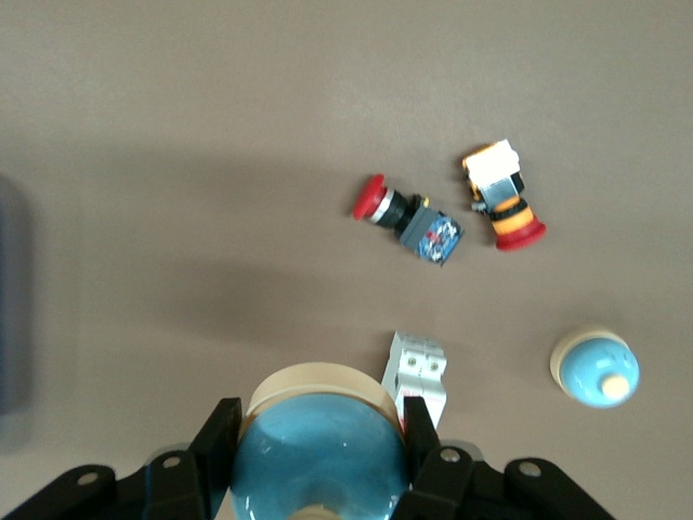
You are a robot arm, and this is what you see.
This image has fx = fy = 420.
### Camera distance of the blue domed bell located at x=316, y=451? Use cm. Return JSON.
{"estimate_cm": 12.2}

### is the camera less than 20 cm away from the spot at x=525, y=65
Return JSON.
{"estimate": false}

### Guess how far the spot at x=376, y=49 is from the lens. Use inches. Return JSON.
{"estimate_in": 11.7}

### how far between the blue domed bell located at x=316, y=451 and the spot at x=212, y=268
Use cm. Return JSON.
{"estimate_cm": 24.5}

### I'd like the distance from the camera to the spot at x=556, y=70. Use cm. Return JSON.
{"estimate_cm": 30.1}

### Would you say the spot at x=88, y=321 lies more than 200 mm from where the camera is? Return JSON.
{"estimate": true}

